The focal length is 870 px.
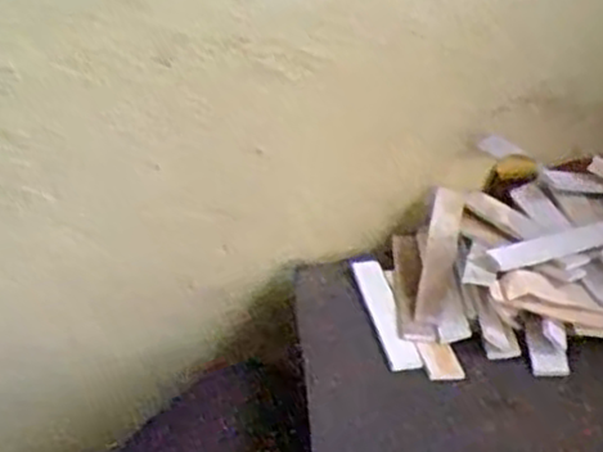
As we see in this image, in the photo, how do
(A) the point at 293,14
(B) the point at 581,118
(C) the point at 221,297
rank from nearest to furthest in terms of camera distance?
(A) the point at 293,14, (B) the point at 581,118, (C) the point at 221,297

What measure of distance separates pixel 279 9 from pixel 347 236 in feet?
0.62

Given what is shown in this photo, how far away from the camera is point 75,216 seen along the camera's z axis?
0.62 metres

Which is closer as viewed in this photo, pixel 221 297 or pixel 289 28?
pixel 289 28

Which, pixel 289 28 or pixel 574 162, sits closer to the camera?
pixel 289 28

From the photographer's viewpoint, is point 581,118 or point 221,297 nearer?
point 581,118

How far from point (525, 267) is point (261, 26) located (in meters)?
0.22

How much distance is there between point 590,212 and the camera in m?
0.60

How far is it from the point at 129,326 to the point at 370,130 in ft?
0.81

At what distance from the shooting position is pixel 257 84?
22.01 inches

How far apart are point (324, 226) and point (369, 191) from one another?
0.04 metres

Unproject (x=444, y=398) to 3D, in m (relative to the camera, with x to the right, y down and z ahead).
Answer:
(0.087, 0.105, 0.526)

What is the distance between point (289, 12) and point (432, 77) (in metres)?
0.11

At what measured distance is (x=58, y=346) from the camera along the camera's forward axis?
670mm

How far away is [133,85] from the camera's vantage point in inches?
21.76

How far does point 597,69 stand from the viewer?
0.58 metres

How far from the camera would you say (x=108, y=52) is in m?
0.53

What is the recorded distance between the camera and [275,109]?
22.56 inches

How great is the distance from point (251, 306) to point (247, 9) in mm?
239

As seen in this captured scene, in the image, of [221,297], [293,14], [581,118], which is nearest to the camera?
[293,14]

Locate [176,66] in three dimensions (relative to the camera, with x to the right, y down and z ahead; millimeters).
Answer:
(-78, -100, 545)

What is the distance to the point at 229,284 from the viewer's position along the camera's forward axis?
66.0 centimetres

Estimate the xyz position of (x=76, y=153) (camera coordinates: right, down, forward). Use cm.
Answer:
(-15.3, -4.9, 58.9)
